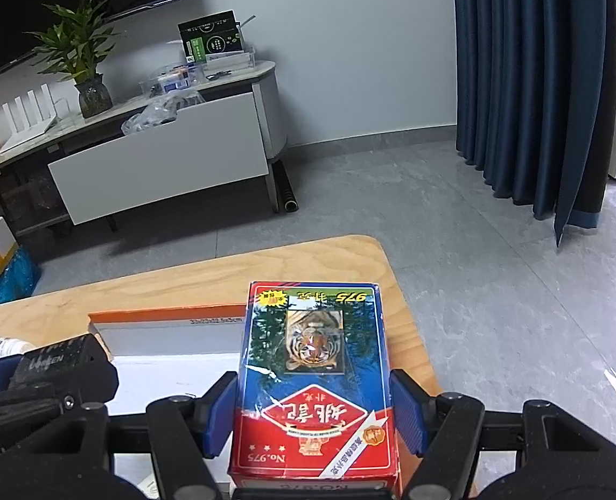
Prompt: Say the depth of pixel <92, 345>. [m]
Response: About 0.163 m

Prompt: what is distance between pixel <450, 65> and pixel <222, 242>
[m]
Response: About 1.092 m

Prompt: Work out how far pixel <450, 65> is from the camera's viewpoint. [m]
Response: About 1.390 m

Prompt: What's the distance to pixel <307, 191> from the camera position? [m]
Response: About 1.362 m

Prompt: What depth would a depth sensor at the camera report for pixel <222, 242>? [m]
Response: About 1.176 m

